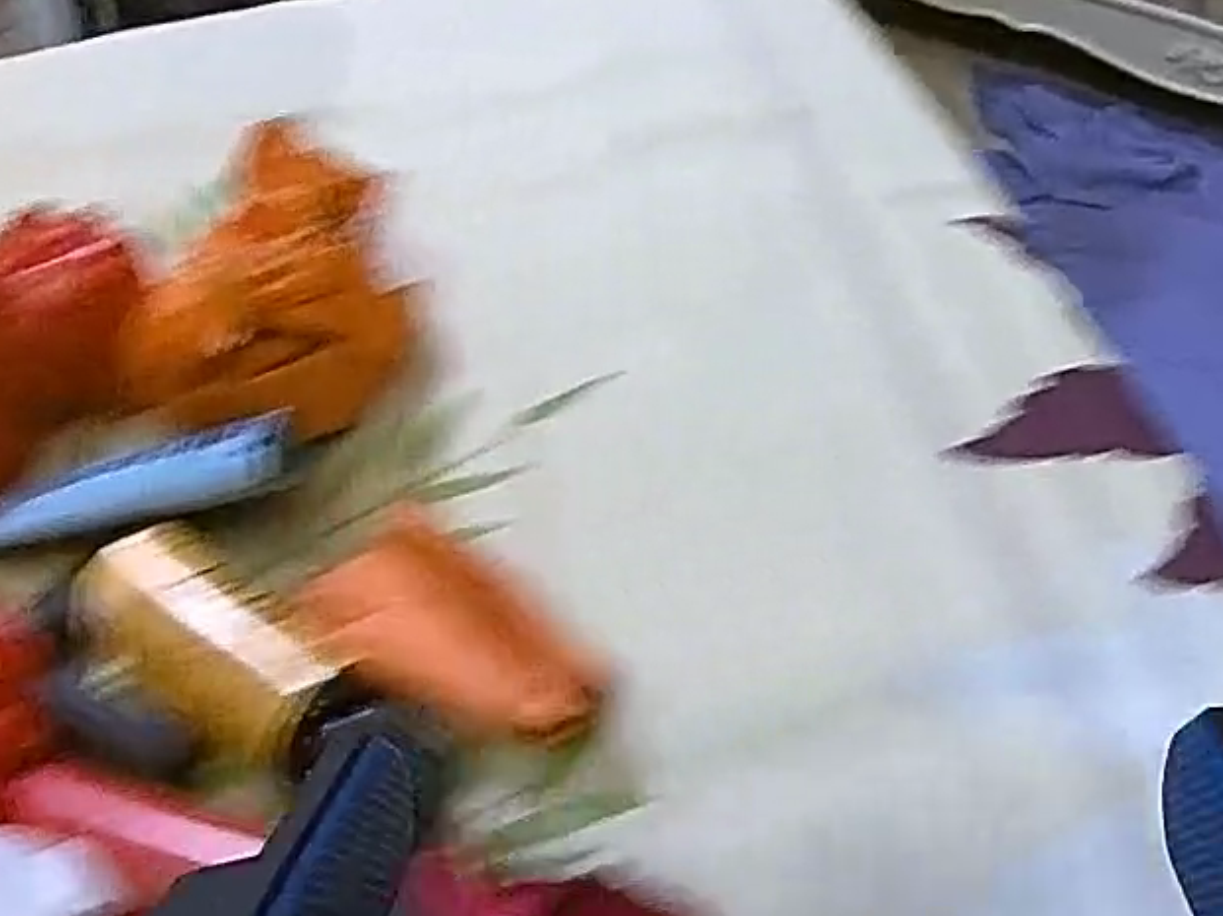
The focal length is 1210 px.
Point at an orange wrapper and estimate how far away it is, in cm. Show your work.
Pixel: (424, 617)
Endpoints: (409, 703), (505, 575)
Span in the image = √((505 - 409)² + (703 - 575)²) = 160 px
Actual span ≈ 2.5 cm
Depth = focal length × actual span / span in the image = 1210 × 2.5 / 160 = 18.9 cm
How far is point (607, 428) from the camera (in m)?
0.233
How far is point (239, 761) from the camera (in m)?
0.163
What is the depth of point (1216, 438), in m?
1.134
